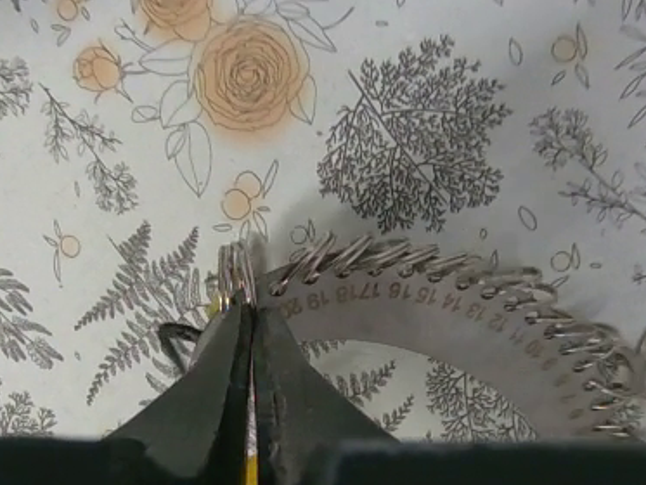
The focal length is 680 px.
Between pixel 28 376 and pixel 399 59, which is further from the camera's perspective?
pixel 28 376

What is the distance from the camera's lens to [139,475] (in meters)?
0.034

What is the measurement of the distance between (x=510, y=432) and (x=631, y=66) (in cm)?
11.7

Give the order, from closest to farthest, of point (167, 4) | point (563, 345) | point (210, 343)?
point (210, 343)
point (563, 345)
point (167, 4)

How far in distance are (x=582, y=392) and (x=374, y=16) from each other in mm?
133

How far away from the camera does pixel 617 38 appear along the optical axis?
20.9cm

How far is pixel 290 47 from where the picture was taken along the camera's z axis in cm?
22.7

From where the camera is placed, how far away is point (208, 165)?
0.234m

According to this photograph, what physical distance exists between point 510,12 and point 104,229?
0.155m

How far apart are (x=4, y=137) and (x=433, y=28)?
0.530 ft

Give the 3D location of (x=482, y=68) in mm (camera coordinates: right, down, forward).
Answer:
(49, -54, 216)

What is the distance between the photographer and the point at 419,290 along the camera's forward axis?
0.209 meters

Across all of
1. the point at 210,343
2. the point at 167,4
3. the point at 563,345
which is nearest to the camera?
the point at 210,343

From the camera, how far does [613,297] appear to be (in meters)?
0.213

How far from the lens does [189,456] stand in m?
0.071

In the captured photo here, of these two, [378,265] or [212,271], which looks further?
[212,271]

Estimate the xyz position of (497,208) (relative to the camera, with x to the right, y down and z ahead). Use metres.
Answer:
(0.054, -0.011, 0.217)

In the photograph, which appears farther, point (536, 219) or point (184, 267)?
point (184, 267)

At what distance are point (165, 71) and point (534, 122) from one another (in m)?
0.124

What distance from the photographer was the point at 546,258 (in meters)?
0.215

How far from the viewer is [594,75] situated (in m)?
0.211

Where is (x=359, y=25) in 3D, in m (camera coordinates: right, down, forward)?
(0.012, -0.071, 0.222)

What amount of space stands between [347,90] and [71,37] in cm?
10.5
